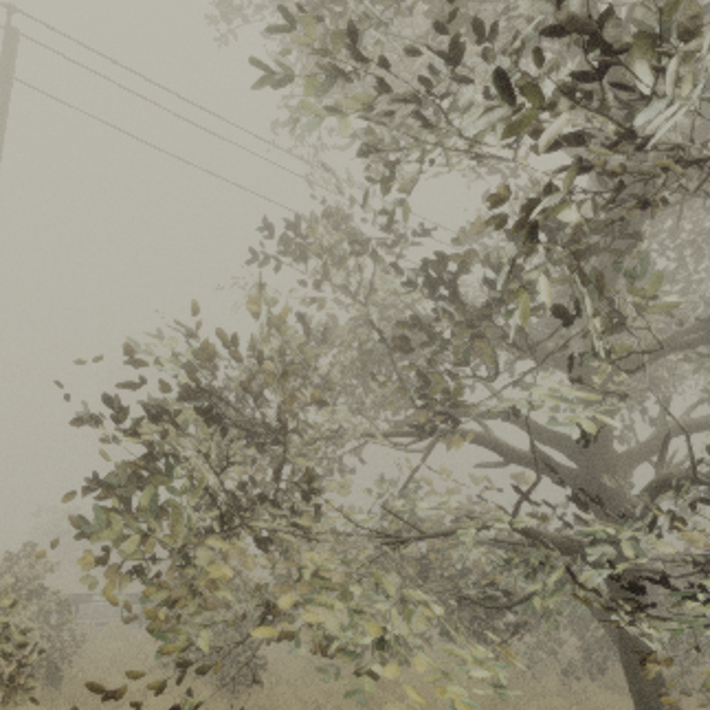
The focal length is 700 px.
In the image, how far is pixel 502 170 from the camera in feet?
36.8

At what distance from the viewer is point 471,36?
839 cm

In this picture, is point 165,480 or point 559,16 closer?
point 559,16

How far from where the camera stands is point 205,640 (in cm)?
571

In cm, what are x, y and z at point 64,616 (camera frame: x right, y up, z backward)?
(-564, -504, -1286)

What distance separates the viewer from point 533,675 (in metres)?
15.4

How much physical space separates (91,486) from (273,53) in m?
9.84

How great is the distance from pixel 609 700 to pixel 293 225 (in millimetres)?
11285

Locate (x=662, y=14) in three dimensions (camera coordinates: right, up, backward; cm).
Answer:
(119, 135, -299)

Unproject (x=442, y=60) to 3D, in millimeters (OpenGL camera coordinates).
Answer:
(415, 1500, -3688)

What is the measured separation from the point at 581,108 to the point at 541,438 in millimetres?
7119

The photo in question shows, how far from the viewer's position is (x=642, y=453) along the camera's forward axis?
375 inches

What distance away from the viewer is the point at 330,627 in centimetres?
500

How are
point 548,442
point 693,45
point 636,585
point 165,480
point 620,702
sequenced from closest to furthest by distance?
1. point 693,45
2. point 636,585
3. point 165,480
4. point 548,442
5. point 620,702

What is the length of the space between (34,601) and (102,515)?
7987 millimetres

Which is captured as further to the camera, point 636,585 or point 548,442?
point 548,442

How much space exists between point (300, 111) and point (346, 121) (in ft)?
0.91

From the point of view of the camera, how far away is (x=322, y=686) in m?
13.5

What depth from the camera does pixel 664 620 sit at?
18.5ft

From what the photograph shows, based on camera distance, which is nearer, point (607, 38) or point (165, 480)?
point (607, 38)

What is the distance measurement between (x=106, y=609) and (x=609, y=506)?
56.8 ft

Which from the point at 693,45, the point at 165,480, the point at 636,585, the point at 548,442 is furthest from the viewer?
the point at 548,442

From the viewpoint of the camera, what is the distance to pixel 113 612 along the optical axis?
20843 millimetres
